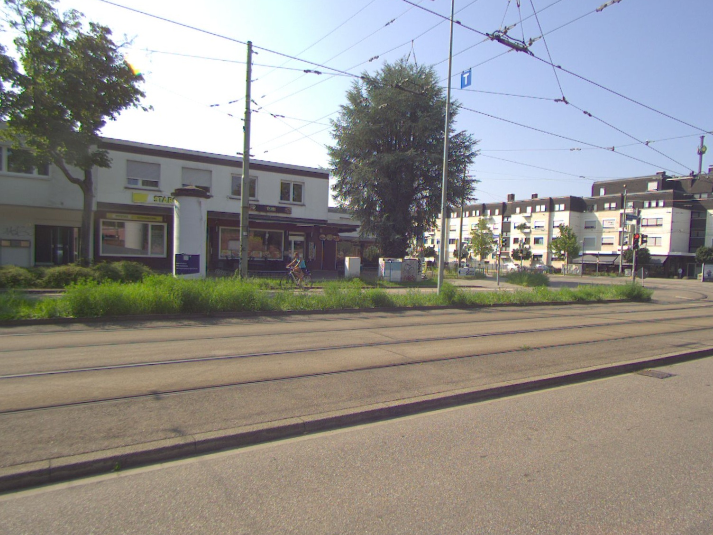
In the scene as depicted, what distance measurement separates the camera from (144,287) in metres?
10.2

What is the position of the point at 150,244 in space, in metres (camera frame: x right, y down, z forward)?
(-12.51, -1.31, 28.27)

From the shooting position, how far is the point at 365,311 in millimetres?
12088

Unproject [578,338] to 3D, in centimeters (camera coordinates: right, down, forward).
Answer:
(450, 138, 948)

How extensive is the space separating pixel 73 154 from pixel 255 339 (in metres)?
14.1

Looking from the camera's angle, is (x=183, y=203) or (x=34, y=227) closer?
(x=183, y=203)

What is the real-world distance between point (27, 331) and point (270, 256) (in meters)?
24.5

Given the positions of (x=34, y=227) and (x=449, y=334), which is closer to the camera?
(x=449, y=334)

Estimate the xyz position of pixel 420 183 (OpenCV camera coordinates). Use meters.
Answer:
(5.87, -7.43, 43.31)

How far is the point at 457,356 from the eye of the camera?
7.21m

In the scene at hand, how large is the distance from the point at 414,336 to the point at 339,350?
6.95ft

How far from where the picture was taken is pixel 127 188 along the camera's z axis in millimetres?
25233

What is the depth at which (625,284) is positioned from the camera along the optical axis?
21.3 m

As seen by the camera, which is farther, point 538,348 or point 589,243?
point 589,243

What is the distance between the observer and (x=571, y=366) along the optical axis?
22.4ft

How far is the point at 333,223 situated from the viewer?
36.1m

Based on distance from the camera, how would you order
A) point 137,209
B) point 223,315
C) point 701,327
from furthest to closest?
point 137,209 > point 701,327 > point 223,315

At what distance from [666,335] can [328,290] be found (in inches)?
321

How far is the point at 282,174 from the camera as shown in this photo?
30.2 m

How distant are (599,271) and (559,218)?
14.5 metres

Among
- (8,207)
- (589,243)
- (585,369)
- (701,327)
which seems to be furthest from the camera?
(589,243)

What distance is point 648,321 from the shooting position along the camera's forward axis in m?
12.3

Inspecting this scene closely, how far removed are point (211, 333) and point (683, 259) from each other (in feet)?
275
